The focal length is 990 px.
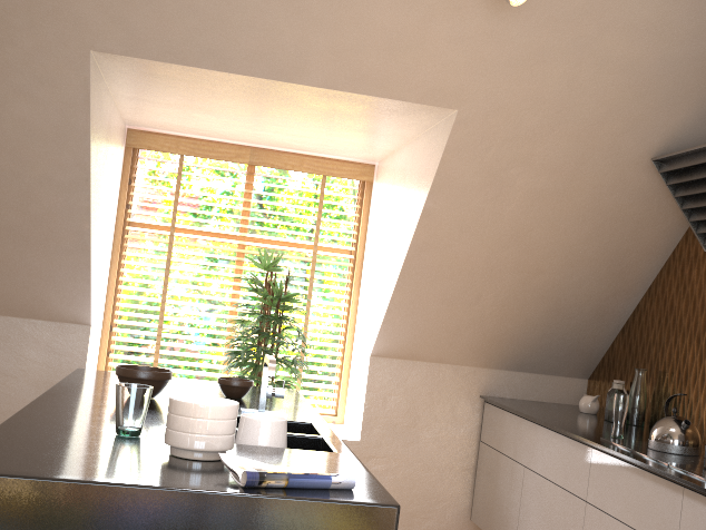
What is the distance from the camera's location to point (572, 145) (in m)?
4.17

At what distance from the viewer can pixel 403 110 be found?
4.19m

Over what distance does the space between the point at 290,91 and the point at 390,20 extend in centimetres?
60

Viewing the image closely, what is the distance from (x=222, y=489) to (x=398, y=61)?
212 cm

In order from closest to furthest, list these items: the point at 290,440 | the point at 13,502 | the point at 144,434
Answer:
the point at 13,502 → the point at 144,434 → the point at 290,440

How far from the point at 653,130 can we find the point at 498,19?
90cm

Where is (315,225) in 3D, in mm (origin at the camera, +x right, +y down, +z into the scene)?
(-223, -238, 5964)

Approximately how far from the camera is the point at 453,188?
172 inches

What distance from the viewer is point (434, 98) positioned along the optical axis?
3981 millimetres

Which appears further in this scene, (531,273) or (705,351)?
(531,273)

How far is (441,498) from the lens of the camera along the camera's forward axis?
537cm

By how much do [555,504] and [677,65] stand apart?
74.6 inches

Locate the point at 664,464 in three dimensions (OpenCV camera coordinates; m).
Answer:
(1.09, 0.70, 3.38)

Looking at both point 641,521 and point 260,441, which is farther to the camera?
point 641,521

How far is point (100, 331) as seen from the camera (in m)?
5.66

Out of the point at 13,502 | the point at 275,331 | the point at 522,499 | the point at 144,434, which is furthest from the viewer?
the point at 275,331

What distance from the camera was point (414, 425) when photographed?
17.5 feet

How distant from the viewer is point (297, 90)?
4.05m

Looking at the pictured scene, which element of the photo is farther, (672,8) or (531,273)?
(531,273)

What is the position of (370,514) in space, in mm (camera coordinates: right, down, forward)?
(40, 570, 2244)

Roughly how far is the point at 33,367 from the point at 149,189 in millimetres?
1295

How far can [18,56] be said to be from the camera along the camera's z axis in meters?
3.83

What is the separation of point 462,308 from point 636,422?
1.02 meters
